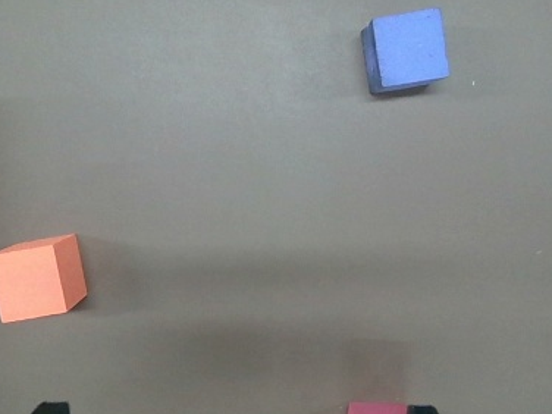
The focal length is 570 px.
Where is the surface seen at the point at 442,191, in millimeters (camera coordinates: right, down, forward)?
(162, -15, 553)

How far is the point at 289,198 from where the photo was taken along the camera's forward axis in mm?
552

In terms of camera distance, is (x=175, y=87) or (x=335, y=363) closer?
(x=175, y=87)

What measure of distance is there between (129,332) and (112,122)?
0.207m

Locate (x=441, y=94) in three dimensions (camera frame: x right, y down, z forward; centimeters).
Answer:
(15.8, -10.7, 54.2)

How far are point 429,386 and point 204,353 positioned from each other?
230 mm

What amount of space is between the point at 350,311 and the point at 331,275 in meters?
0.042

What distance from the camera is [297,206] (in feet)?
1.813

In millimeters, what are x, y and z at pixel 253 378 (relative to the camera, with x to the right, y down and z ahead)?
(-23, 172, 573)

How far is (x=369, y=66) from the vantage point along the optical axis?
1.715 feet

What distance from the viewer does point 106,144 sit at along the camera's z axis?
1.782ft

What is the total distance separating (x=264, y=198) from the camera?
1.809 ft

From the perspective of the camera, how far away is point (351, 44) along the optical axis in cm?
53.5

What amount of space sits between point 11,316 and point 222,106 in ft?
0.879

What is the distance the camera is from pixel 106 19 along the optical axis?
0.529 m

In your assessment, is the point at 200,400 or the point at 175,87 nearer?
the point at 175,87

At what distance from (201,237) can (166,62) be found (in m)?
0.170

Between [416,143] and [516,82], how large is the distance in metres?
0.111

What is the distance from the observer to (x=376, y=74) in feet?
1.649

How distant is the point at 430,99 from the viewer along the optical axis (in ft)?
1.778

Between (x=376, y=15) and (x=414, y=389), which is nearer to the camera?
(x=376, y=15)
